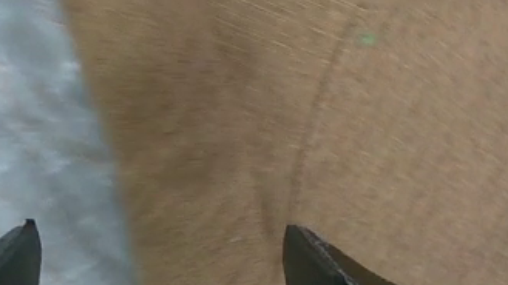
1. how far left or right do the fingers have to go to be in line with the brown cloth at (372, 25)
7.3 centimetres to the right
